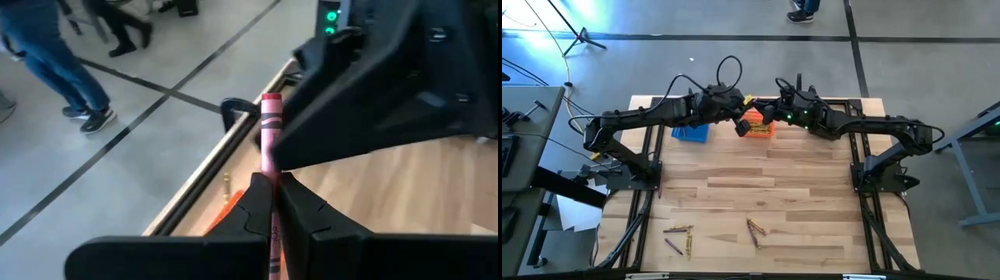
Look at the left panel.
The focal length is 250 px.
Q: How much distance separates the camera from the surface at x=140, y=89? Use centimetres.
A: 225.0
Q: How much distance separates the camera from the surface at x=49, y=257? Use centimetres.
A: 130.7
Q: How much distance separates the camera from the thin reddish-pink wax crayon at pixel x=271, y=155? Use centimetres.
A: 10.0
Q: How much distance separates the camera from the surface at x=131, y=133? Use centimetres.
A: 187.2
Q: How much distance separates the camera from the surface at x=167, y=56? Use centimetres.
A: 257.6
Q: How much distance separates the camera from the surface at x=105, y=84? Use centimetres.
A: 235.3
